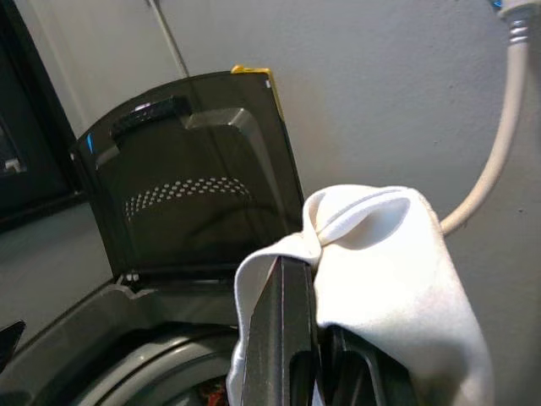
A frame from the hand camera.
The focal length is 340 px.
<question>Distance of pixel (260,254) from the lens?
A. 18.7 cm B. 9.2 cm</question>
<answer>B. 9.2 cm</answer>
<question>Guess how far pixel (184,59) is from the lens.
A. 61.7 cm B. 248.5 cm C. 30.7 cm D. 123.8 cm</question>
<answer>A. 61.7 cm</answer>
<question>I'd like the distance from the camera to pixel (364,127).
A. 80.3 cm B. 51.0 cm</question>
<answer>B. 51.0 cm</answer>
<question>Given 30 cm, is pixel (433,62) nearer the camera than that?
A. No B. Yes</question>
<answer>A. No</answer>
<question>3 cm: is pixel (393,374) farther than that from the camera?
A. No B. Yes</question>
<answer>B. Yes</answer>
